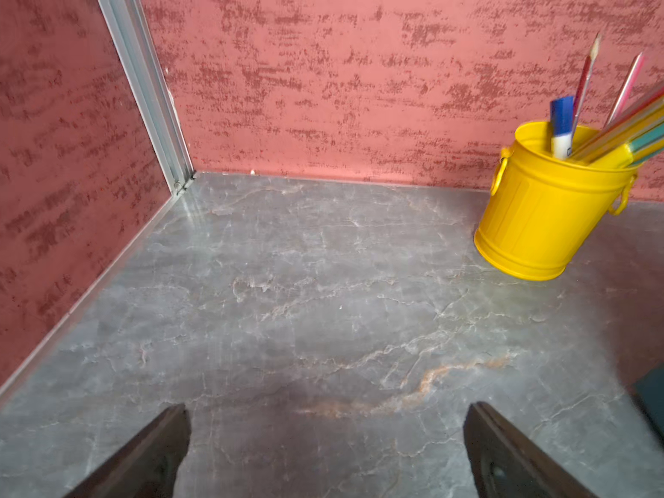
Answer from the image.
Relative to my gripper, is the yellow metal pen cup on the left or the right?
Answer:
right
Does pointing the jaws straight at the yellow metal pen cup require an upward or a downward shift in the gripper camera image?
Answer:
up
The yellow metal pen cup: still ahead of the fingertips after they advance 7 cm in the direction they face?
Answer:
yes
